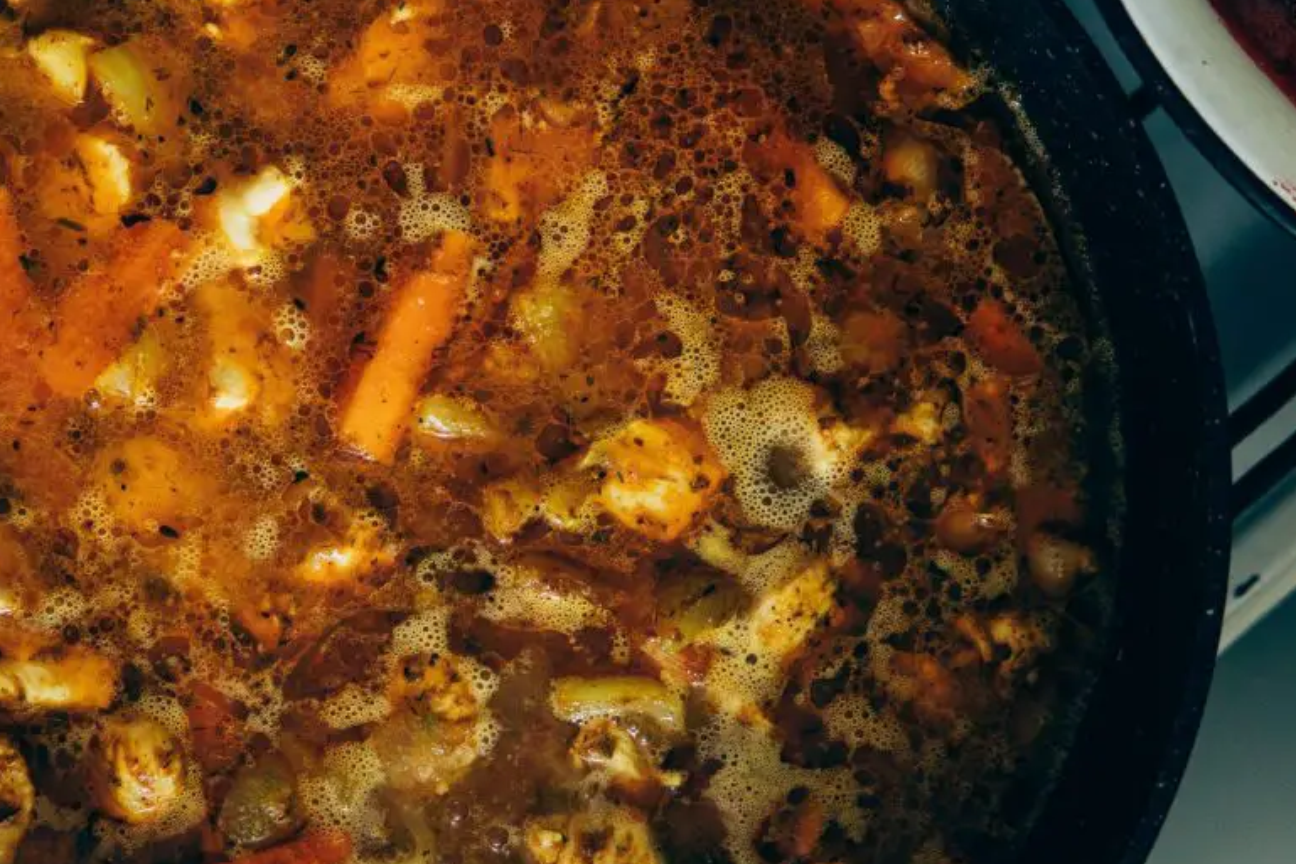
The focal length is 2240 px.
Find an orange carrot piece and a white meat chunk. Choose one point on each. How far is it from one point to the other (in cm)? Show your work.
Orange carrot piece: pixel (405, 351), depth ≈ 41.4 cm
White meat chunk: pixel (24, 672), depth ≈ 41.2 cm
Difference across the image ≈ 9.1 cm
Depth difference = 41.4 - 41.2 = 0.2 cm
Straight-line distance = sqrt(difference across the image^2 + depth difference^2) = sqrt(9.1^2 + 0.2^2) = 9.1 cm
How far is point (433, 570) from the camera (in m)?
0.419
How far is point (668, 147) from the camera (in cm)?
42.0
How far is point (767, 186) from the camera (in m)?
0.420
